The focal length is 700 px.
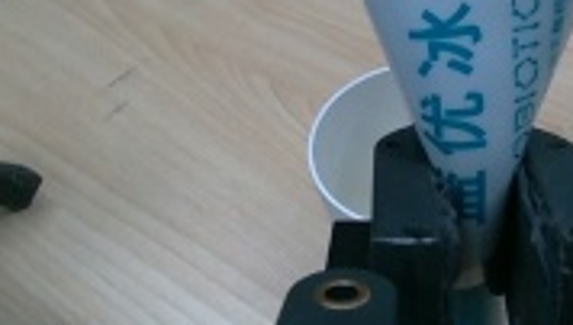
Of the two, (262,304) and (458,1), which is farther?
(262,304)

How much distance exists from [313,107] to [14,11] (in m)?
0.237

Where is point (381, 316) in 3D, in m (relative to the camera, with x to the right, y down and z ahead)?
(0.009, 0.015, 0.067)

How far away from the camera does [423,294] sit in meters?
0.076

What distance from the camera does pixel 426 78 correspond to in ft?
0.252

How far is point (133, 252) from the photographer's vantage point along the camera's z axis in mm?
354

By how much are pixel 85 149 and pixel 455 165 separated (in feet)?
1.137

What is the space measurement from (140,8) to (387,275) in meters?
0.436

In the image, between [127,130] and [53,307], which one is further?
[127,130]

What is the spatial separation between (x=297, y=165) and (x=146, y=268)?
0.088m

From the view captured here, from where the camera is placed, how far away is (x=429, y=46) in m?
0.073

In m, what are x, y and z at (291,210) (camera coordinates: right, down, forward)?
(0.004, 0.024, 0.350)

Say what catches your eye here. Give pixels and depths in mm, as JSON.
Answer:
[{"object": "white cup", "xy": [352, 152], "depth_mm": 269}]

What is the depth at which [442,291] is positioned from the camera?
7.6 cm

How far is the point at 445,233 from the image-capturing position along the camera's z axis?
76 millimetres

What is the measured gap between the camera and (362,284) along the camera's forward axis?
0.072 m

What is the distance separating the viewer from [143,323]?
1.076 ft
